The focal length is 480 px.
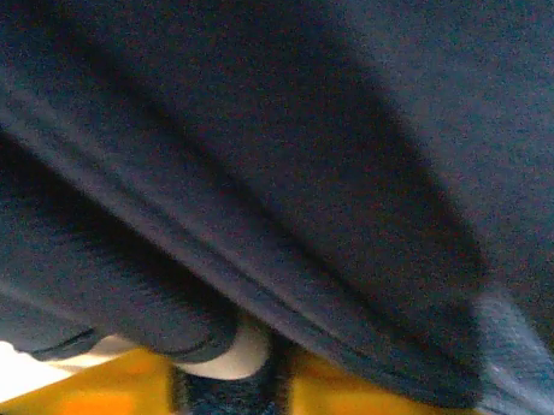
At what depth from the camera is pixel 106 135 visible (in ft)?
0.150

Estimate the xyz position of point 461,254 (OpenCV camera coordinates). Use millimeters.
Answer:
(24, 6, 65)

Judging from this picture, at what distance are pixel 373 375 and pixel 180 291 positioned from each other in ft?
0.101

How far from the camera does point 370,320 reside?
6.7 cm

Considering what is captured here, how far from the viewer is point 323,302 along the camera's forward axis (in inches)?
2.46

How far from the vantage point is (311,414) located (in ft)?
0.236

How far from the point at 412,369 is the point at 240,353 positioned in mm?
25

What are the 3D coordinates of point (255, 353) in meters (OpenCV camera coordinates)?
(-0.004, 0.024, 0.078)

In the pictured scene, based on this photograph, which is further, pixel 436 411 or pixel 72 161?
pixel 436 411

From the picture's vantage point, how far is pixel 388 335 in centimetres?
6.8

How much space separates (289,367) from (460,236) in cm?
3.7

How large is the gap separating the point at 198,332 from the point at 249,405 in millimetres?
27

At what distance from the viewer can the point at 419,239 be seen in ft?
0.208

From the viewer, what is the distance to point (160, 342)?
2.57 inches

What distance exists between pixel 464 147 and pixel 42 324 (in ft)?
0.216

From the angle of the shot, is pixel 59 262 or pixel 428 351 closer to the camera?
pixel 59 262

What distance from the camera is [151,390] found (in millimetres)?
72

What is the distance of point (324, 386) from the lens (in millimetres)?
75

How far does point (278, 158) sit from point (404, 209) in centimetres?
1.8

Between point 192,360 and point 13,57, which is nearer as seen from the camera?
point 13,57

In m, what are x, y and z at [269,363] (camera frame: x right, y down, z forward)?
(-0.002, 0.027, 0.084)
